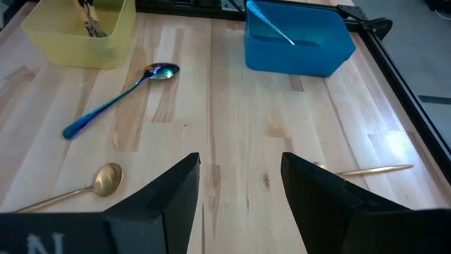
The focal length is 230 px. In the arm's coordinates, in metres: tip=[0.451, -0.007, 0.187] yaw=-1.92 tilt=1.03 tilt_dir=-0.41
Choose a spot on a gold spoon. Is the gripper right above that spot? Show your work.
Gold spoon: pixel (108, 177)
Where the gripper would land: (218, 244)
Offset right in the picture: about -0.134 m
Offset up in the picture: about 0.066 m
Picture right, in the arm's axes = (cos(yaw), sin(yaw)) = (cos(-1.92), sin(-1.92)) = (-0.342, -0.940)
Picture up, in the arm's axes = (-sin(yaw), cos(yaw)) = (0.940, -0.342)
Move = offset right * picture right + offset up * picture up = -0.134 * (-0.342, -0.940) + 0.066 * (0.940, -0.342) = (0.108, 0.103) m
Goal = tip + move = (0.451, -0.007) + (0.108, 0.103) = (0.559, 0.096) m
Distance to move = sqrt(0.108^2 + 0.103^2) = 0.149 m
Lined up (within 0.02 m)? 0.149 >= 0.02, so no
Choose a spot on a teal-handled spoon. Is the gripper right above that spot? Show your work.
Teal-handled spoon: pixel (162, 70)
Where the gripper would land: (218, 244)
Offset right in the picture: about -0.099 m
Offset up in the picture: about 0.247 m
Picture right, in the arm's axes = (cos(yaw), sin(yaw)) = (cos(-1.92), sin(-1.92)) = (-0.342, -0.940)
Picture up, in the arm's axes = (-sin(yaw), cos(yaw)) = (0.940, -0.342)
Move = offset right * picture right + offset up * picture up = -0.099 * (-0.342, -0.940) + 0.247 * (0.940, -0.342) = (0.266, 0.009) m
Goal = tip + move = (0.451, -0.007) + (0.266, 0.009) = (0.717, 0.002) m
Distance to move = sqrt(0.266^2 + 0.009^2) = 0.266 m
Lined up (within 0.02 m)? 0.266 >= 0.02, so no
